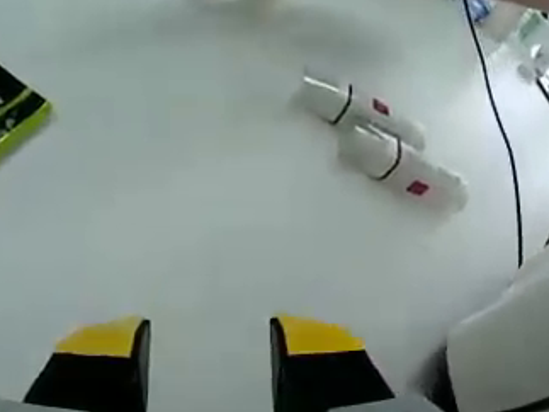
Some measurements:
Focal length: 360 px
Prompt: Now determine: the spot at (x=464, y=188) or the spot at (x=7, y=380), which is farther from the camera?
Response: spot at (x=464, y=188)

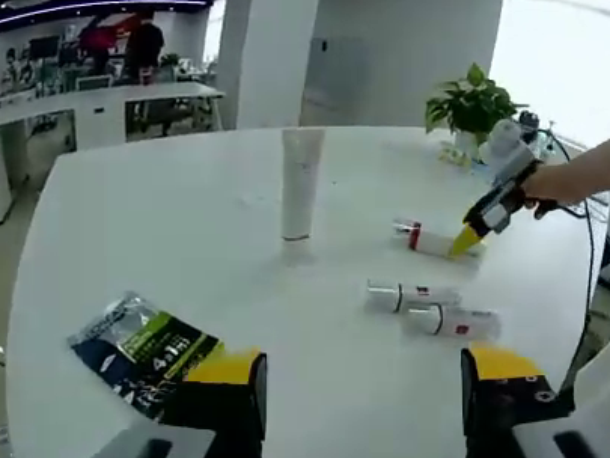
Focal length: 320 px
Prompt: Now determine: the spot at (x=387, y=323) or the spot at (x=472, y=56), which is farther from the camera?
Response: spot at (x=472, y=56)

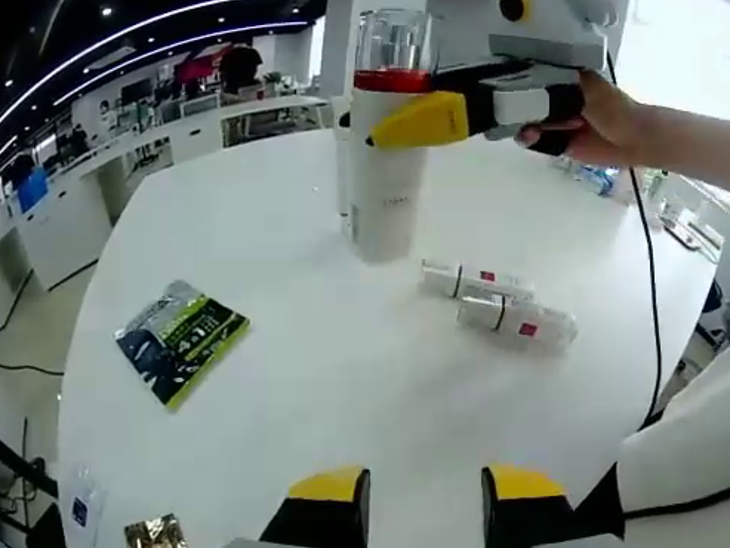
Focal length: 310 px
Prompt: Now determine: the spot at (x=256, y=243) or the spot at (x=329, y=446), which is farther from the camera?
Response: spot at (x=256, y=243)

